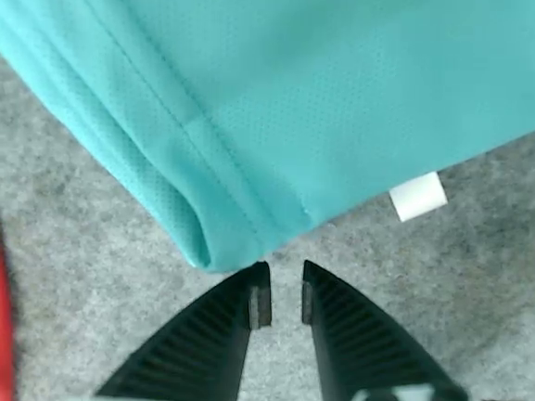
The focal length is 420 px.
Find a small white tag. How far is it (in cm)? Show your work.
Pixel: (417, 198)
Edges: (394, 206), (442, 186)
Apparent size = √((442 − 394)² + (206 − 186)²) = 52 px
Real size ≈ 1.5 cm
Distance from the camera = focal length × real size ÷ apparent size = 420 × 1.5 ÷ 52 = 12.1 cm
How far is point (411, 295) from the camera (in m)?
0.15
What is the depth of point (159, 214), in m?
0.12
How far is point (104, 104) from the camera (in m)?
0.10
